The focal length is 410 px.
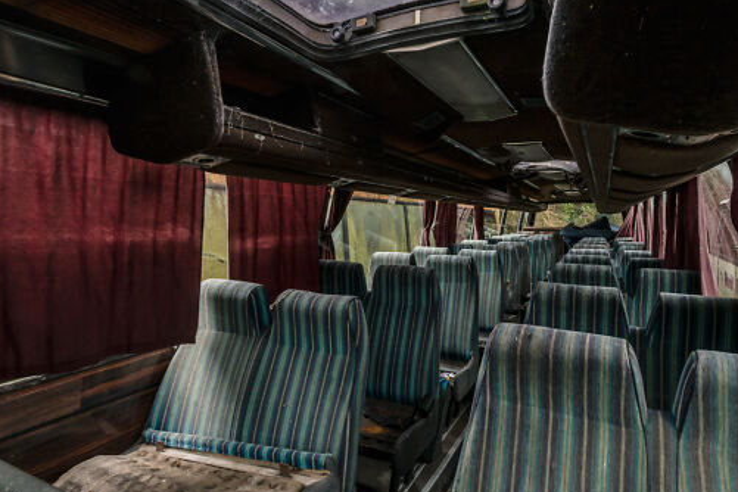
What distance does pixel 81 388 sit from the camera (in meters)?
2.63

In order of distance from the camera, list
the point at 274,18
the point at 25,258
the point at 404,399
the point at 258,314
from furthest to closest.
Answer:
the point at 404,399 > the point at 258,314 > the point at 25,258 > the point at 274,18

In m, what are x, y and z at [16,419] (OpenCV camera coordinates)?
(-1.82, 0.90, 2.40)

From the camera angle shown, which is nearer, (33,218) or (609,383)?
(609,383)

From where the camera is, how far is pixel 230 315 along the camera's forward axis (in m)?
2.64

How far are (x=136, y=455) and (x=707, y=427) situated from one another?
2.56 metres

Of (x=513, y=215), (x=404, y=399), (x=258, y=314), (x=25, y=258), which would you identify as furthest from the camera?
(x=513, y=215)

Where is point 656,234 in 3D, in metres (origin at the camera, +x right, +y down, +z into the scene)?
(4.87, -0.19, 6.53)

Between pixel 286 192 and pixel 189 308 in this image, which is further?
pixel 286 192

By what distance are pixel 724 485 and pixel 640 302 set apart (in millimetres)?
2804

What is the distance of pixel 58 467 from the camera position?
257 centimetres

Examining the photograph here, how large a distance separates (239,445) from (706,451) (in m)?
2.06

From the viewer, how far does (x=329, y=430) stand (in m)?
2.16

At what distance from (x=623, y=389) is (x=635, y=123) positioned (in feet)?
3.14

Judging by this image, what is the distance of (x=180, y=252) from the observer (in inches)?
105

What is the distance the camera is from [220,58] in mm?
2017

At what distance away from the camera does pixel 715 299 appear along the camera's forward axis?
6.61 ft

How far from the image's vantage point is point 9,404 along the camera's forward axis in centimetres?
237

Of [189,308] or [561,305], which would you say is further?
[189,308]

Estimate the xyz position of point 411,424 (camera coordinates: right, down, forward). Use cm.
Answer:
(32, 126, 295)

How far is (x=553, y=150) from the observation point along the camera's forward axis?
4.31 meters

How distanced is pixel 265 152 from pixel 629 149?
1.73m

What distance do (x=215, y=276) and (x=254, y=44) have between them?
2.13 m
